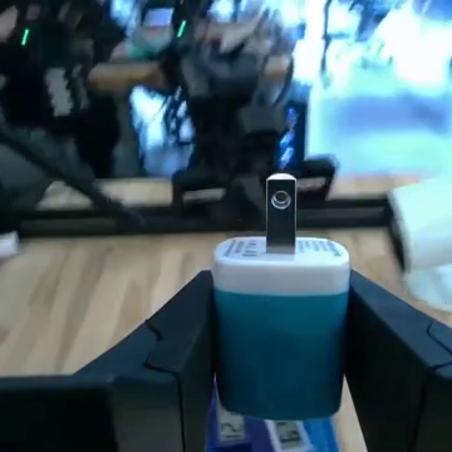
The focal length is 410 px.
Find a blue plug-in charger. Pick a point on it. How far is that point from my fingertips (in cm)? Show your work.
Where the fingertips would meet: pixel (283, 292), depth ≈ 10.9 cm
Blue plug-in charger: pixel (280, 274), depth ≈ 8.2 cm
Forward = object depth - fingertip depth = 8.2 - 10.9 = -2.7 cm
Right of the fingertips ≈ -0.3 cm
Down from the fingertips ≈ -0.8 cm
Total distance = √(forward² + right² + down²) = √((-2.7)² + (-0.3)² + (-0.8)²) = 2.8 cm
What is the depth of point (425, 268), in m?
0.49
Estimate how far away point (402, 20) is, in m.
3.64
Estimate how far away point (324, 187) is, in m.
0.49
